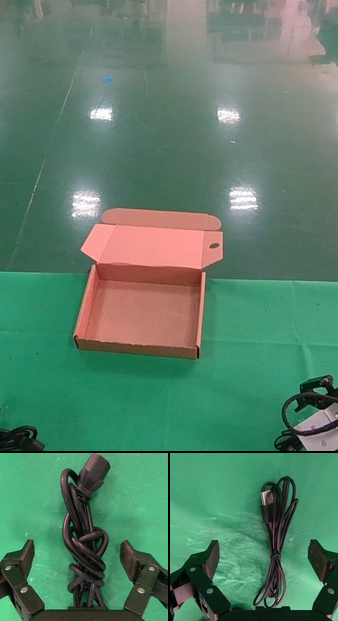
the surface at [88, 477] camera depth: 4.8 inches
depth difference (the surface at [57, 511] farther than the surface at [102, 473]): 0.9 inches
sensor-to-surface at [35, 562] distance: 6.3 inches
the surface at [1, 553] depth: 6.1 inches
the surface at [56, 478] range from camera: 5.6 inches
viewer distance to the surface at [87, 586]: 6.2 inches
